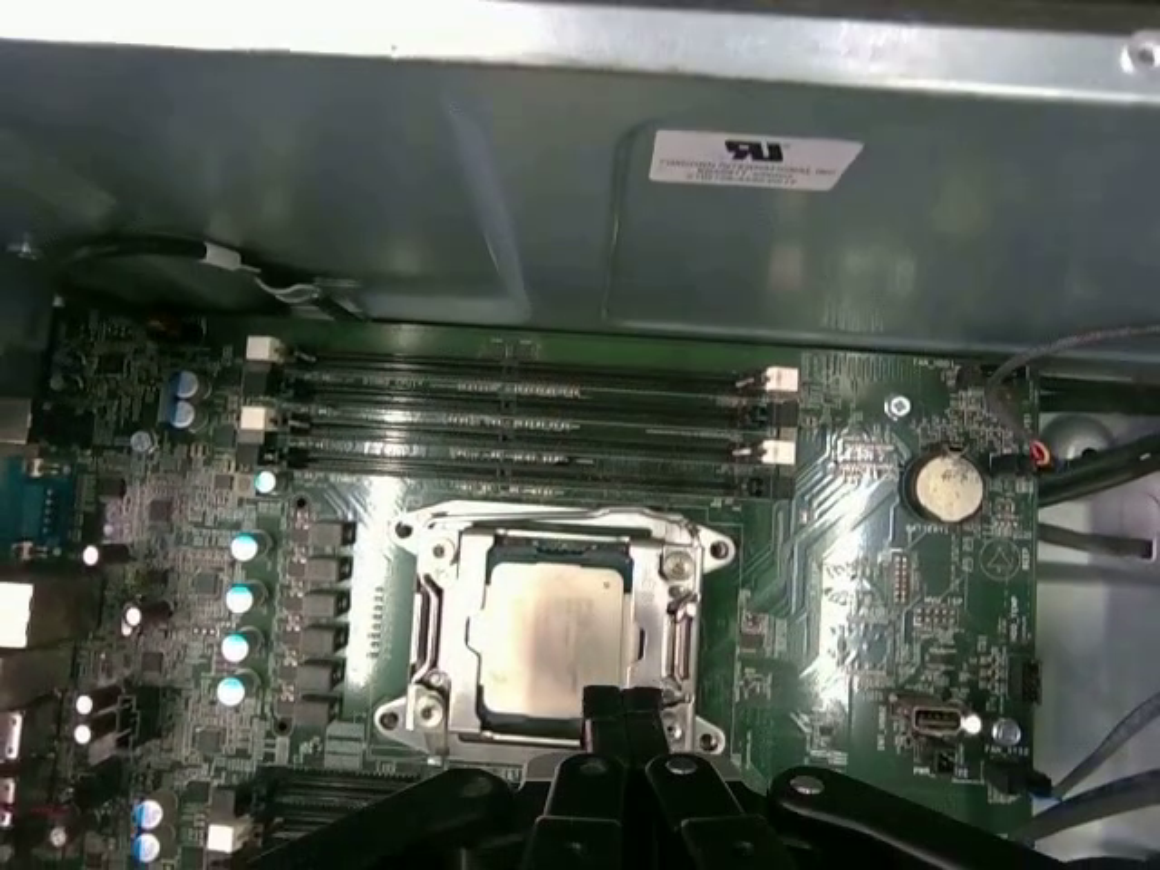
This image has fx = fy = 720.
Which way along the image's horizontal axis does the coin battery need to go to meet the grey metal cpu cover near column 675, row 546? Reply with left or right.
left
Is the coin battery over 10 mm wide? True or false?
True
